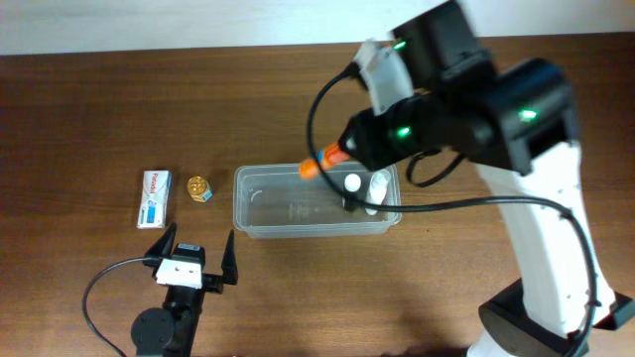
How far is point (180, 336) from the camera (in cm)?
61.9
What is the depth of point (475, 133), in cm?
34.4
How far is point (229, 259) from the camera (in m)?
0.713
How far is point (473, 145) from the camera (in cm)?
35.4
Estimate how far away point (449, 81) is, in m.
0.387
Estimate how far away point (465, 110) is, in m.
0.354
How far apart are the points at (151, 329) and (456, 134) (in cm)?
46.4
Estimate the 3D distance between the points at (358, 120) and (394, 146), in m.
0.048
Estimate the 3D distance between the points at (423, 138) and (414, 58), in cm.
8.7
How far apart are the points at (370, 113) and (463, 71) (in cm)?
12.1
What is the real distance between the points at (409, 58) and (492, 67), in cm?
7.3
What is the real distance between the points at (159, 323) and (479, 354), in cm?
44.5
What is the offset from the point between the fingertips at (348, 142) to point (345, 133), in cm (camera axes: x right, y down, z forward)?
-0.6, -0.8, -3.3
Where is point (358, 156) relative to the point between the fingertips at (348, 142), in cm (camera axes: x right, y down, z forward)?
0.9, 2.0, -4.7
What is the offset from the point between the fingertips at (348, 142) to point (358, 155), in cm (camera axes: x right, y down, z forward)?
0.9, 1.9, -4.8
